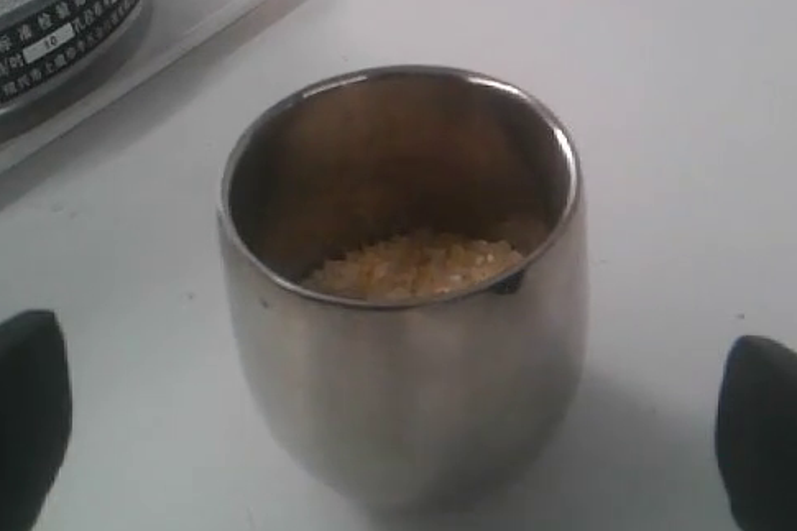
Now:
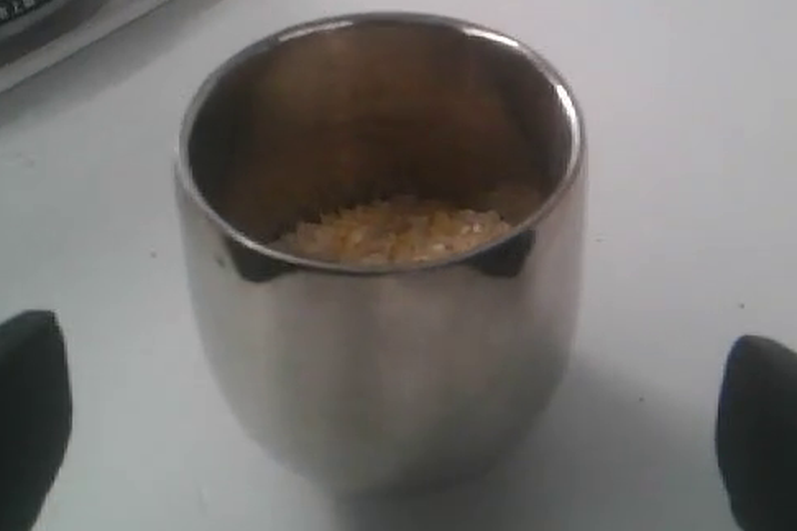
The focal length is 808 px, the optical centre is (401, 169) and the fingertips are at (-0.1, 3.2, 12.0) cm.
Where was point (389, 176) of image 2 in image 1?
[406, 212]
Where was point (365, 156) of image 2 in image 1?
[383, 195]
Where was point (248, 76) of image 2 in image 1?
[277, 130]
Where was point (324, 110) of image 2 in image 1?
[345, 157]
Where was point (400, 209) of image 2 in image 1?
[418, 243]
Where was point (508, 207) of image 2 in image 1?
[518, 238]
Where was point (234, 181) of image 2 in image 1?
[269, 227]
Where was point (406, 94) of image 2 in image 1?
[419, 138]
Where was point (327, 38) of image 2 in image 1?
[346, 92]
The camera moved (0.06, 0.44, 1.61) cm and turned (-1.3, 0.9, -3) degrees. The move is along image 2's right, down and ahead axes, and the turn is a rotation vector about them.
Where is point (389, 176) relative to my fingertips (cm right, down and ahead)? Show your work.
Same point in image 1: (406, 212)
Lens distortion: small
With the camera's turn undone = (406, 212) rotated by (1.3, -0.9, 3) degrees = (392, 194)
Disparity in y = 194 − 176 = 18 px
Pixels from centre = 194 − 169 = 25 px
Depth = (focal length × move down − pixels from centre × move ahead) ÷ disparity = (808 × 0.44 − 25 × 1.61) ÷ 18 = (355.52 − 40.25) ÷ 18 = 315.27 ÷ 18 = 17.5 cm
Right of the camera = (x − centre x) × depth ÷ focal length = (389 − 401) × 17.5 ÷ 808 = -0.3 cm
Down from the camera = (y − centre y) × depth ÷ focal length = (176 − 169) × 17.5 ÷ 808 = 0.2 cm
From the fingertips = (right, down, depth) − fingertips = (-0.3, 0.2, 17.5) − (-0.1, 3.2, 12.0) = (-0.2, -3.0, 5.5) cm
If I closed now, would that point be between the fingertips? no
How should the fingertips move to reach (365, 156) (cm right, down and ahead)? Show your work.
Same point in image 1: (383, 195)
Lens distortion: small
With the camera's turn undone = (383, 195) rotated by (1.3, -0.9, 3) degrees = (369, 175)
Disparity in y = 175 − 156 = 19 px
Pixels from centre = 175 − 169 = 6 px
Depth = (focal length × move down − pixels from centre × move ahead) ÷ disparity = (808 × 0.44 − 6 × 1.61) ÷ 19 = (355.52 − 9.66) ÷ 19 = 345.86 ÷ 19 = 18.2 cm
Right of the camera = (x − centre x) × depth ÷ focal length = (365 − 401) × 18.2 ÷ 808 = -0.8 cm
Down from the camera = (y − centre y) × depth ÷ focal length = (156 − 169) × 18.2 ÷ 808 = -0.3 cm
From the fingertips = (right, down, depth) − fingertips = (-0.8, -0.3, 18.2) − (-0.1, 3.2, 12.0) = (-0.7, -3.5, 6.2) cm
If I closed now, would that point be between the fingertips? no
